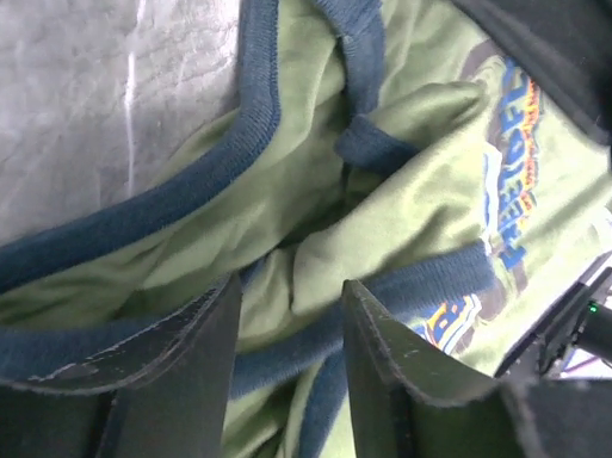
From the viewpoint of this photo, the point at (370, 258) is 15.8 cm away.
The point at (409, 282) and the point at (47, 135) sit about 11.7 cm from each other.
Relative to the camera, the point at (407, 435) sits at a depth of 5.1 cm.
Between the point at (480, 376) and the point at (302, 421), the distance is 14.7 cm.
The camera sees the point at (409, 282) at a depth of 15.5 cm.
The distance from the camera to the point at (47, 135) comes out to 12.5 cm.
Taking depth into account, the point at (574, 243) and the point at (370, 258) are 38.5 cm apart.
